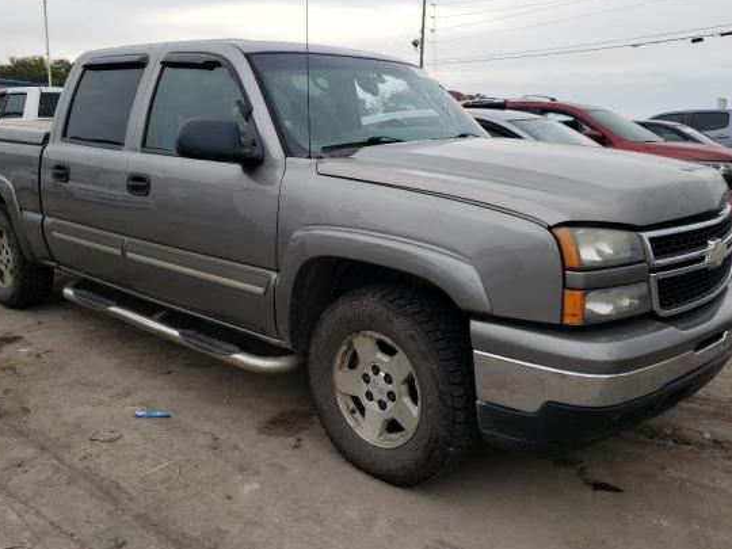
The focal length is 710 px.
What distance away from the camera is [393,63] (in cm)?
413

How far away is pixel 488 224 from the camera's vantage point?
2.45 m

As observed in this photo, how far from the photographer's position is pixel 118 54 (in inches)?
167

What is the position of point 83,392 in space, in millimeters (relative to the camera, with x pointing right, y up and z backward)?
(-1552, -647, -3878)

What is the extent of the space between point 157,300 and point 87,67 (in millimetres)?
1678

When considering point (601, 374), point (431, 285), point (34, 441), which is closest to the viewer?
point (601, 374)

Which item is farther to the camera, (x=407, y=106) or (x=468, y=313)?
(x=407, y=106)

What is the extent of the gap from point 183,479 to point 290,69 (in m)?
1.99

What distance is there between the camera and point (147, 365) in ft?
14.1

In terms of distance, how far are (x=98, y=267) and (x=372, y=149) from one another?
2043 millimetres

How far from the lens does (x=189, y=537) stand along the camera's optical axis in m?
2.60

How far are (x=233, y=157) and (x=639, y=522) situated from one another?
7.25 feet

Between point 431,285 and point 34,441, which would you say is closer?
point 431,285

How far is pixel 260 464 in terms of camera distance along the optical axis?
315 centimetres

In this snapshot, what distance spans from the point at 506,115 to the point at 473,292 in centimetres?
549

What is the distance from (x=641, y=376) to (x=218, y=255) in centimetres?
195

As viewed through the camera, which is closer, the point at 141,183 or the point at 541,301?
the point at 541,301

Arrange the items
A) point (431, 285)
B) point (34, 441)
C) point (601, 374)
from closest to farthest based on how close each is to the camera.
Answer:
point (601, 374)
point (431, 285)
point (34, 441)

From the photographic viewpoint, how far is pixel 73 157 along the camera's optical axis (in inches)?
166

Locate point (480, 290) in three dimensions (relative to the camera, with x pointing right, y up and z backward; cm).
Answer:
(39, -6, -245)

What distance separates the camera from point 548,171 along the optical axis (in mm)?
2718

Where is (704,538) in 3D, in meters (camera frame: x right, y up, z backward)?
(1.25, -0.98, -2.66)

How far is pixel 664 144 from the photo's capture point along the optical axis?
859 centimetres
